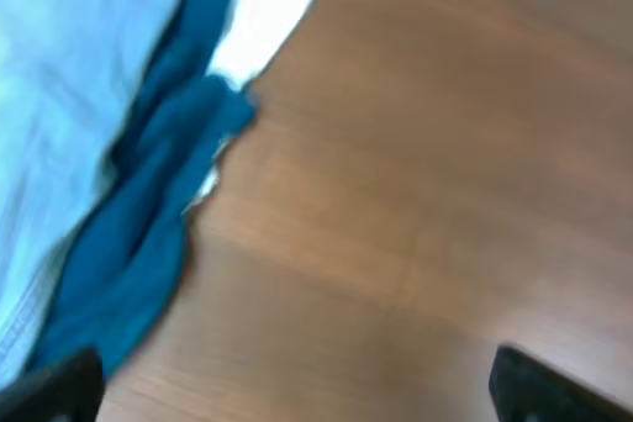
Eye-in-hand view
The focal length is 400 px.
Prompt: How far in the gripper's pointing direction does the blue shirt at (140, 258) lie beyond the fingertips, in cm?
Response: About 19.7 centimetres.

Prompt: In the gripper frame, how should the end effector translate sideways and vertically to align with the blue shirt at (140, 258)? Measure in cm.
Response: 12.6 centimetres left, 9.0 centimetres down.

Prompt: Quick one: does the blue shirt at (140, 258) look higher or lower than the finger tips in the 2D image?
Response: Higher.

